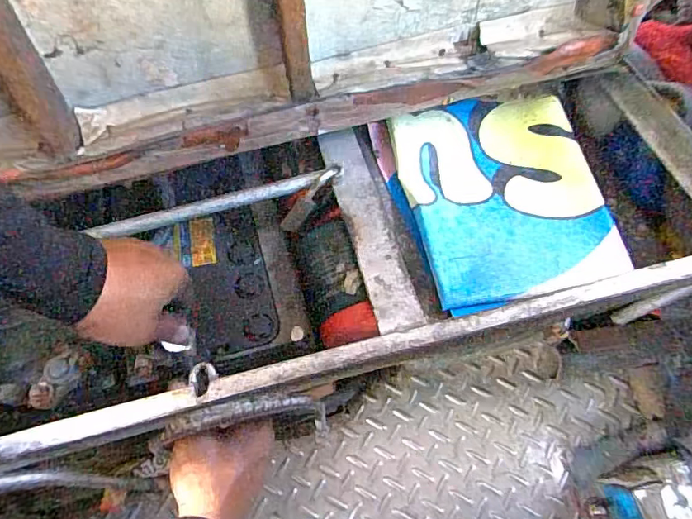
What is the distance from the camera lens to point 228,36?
1.383 feet

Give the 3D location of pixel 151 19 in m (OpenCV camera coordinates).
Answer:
(-0.153, -0.189, 0.392)

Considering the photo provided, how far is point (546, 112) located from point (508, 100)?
0.141 ft

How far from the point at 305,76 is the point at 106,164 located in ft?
0.609

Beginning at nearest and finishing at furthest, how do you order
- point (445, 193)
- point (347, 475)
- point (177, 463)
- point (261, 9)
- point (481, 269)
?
1. point (177, 463)
2. point (261, 9)
3. point (481, 269)
4. point (445, 193)
5. point (347, 475)

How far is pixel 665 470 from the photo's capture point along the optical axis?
1.630 feet

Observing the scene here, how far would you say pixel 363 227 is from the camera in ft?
1.469

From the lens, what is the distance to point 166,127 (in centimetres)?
43.7

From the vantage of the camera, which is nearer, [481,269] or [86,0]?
[86,0]

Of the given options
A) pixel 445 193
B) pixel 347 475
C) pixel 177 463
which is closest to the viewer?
pixel 177 463

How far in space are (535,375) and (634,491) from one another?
0.160 metres

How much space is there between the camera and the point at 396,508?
554 mm

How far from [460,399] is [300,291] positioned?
0.267 meters

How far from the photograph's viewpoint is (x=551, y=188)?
509mm

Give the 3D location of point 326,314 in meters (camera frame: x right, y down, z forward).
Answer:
(-0.018, 0.050, 0.453)

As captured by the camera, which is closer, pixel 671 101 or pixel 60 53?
pixel 60 53

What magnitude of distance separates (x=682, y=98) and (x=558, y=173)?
12.7 centimetres

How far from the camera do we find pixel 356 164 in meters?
0.483

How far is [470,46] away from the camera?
48.4 centimetres

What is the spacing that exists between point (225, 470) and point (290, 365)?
8.9cm

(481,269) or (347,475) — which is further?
(347,475)

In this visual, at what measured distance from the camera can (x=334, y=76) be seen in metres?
0.471

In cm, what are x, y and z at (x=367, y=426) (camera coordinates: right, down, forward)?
(2.5, 19.8, 59.2)
